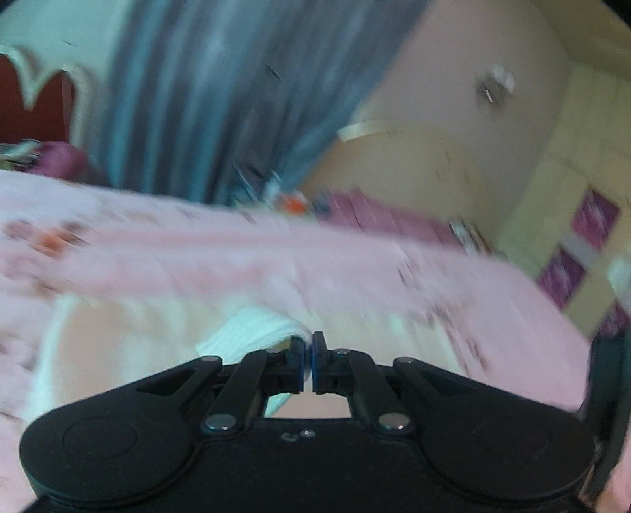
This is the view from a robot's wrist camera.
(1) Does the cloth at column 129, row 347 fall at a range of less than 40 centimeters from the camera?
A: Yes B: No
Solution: A
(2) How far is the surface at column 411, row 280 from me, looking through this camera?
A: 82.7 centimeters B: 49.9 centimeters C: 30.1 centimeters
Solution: B
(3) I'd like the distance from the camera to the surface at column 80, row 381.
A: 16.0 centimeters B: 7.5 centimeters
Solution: A
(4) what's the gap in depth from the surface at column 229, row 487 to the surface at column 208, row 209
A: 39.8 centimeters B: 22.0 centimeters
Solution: A
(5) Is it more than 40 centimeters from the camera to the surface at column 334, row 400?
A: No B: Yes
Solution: A
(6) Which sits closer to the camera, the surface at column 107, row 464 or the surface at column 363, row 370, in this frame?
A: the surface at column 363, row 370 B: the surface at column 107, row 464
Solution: B
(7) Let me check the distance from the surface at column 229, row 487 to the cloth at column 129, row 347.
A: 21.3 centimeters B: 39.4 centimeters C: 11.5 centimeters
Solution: A
